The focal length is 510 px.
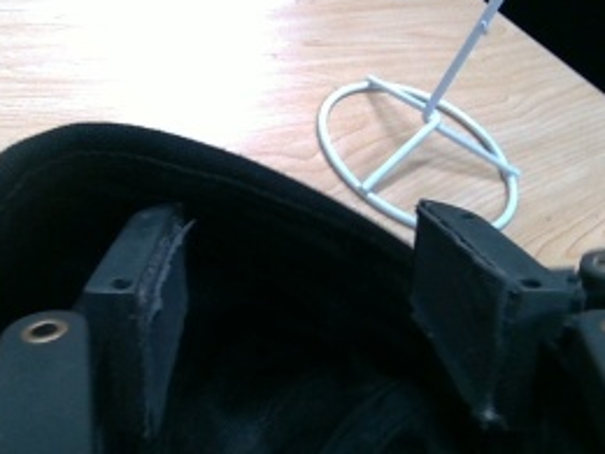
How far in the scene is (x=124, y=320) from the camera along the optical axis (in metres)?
0.069

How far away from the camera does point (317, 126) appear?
0.319m

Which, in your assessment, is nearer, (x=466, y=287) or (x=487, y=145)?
(x=466, y=287)

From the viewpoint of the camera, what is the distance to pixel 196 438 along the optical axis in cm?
16.8

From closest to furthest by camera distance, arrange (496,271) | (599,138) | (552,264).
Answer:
(496,271)
(552,264)
(599,138)

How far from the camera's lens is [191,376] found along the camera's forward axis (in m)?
0.174

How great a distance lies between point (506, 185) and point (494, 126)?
6.5cm

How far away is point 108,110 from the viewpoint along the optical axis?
267mm

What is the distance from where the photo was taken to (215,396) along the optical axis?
6.83 inches

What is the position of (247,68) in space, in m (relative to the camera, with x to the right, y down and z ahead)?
(-0.037, -0.107, 0.335)

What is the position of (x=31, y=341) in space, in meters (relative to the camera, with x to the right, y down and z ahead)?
(-0.035, 0.015, 0.062)

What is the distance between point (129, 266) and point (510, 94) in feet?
1.391

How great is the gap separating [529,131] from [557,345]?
0.366 m

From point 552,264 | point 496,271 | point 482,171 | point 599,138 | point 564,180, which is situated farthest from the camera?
point 599,138

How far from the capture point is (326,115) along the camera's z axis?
1.081 feet

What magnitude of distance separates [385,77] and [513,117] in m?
0.107

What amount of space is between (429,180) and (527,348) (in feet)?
0.838

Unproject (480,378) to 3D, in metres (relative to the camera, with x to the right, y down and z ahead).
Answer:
(0.027, 0.023, 0.081)

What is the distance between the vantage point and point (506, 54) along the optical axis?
0.481 meters

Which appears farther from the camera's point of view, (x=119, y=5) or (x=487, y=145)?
(x=487, y=145)

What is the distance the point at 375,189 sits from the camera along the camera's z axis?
29.9cm

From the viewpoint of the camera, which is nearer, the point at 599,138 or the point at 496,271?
the point at 496,271
